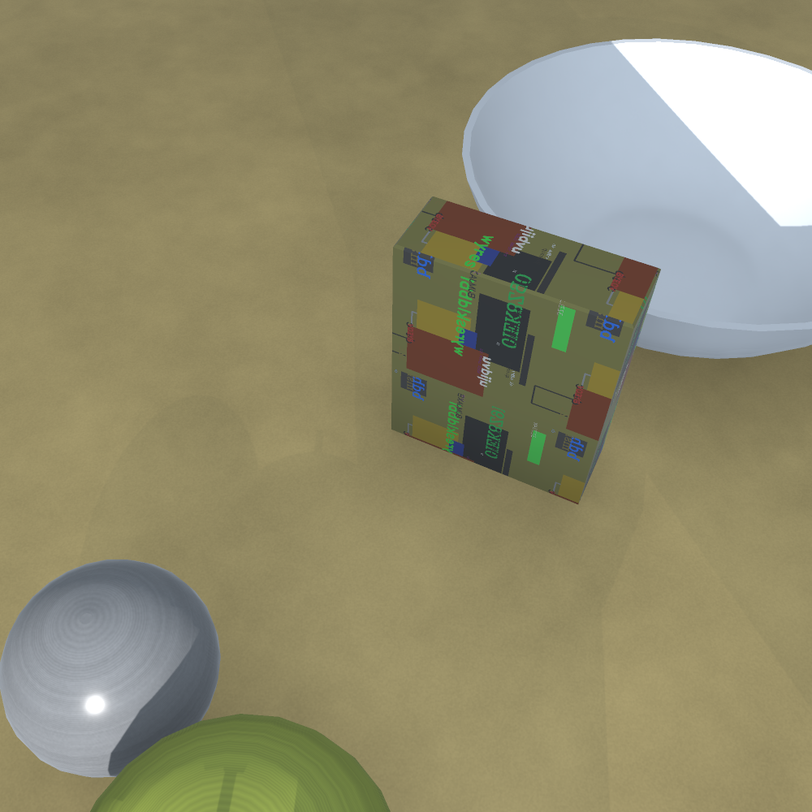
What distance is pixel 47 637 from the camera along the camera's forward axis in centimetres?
21.3

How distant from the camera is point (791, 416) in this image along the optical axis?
333mm

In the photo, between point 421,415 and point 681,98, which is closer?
point 421,415

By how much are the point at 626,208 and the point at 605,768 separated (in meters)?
0.256

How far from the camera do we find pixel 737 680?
266 millimetres

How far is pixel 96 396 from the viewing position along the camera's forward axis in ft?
1.093

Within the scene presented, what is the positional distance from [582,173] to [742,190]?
0.074 metres

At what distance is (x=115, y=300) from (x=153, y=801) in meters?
0.237

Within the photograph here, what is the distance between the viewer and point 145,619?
21.8 centimetres

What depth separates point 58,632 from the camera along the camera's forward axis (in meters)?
0.213

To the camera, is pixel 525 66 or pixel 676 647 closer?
pixel 676 647

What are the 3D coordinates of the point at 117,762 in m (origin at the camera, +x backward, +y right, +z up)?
(-0.216, -0.072, -0.089)

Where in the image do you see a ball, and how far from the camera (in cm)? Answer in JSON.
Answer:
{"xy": [108, 665], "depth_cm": 21.0}

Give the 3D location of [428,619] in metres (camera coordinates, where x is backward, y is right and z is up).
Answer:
(-0.277, 0.007, -0.068)

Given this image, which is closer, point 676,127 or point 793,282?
point 793,282

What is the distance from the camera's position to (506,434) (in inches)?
11.62

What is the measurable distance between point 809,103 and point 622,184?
3.39 inches

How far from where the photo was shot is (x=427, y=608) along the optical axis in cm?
28.0
